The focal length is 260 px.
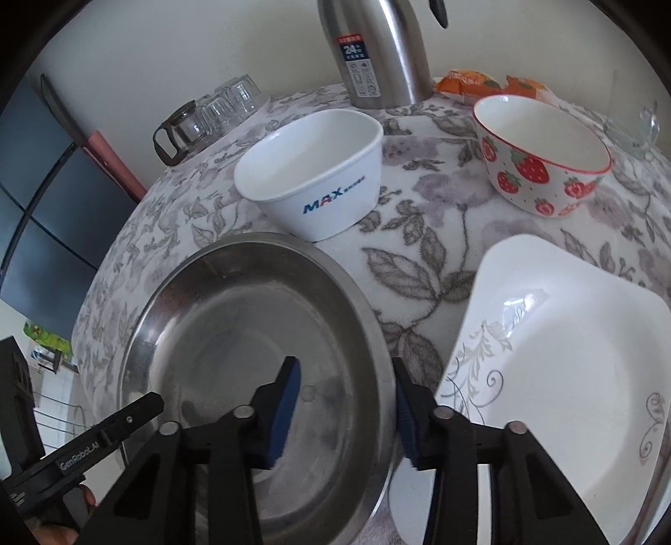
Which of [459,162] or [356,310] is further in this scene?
[459,162]

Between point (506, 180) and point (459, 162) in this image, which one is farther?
point (459, 162)

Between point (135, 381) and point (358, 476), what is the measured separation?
203 mm

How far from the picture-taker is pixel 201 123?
387 mm

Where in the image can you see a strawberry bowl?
(545, 168)

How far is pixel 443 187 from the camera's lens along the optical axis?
0.598 feet

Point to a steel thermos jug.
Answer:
[378,50]

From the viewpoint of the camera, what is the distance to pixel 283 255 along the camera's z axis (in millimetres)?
157

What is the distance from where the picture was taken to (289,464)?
0.413ft

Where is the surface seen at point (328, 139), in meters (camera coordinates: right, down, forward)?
(-0.010, -0.138, 0.199)

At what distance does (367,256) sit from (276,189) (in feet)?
0.372

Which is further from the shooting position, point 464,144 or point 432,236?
point 464,144

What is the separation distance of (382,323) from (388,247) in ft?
0.179

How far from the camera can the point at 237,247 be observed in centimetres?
17.1

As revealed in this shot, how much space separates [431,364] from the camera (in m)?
0.130

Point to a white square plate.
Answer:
[566, 369]

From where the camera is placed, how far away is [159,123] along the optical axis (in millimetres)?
607

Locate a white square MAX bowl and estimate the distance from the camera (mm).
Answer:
(318, 185), 138 mm

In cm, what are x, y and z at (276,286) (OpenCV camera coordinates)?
(-4.5, -0.6, 17.9)

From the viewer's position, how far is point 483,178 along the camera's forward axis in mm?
174

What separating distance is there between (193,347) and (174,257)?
137 millimetres
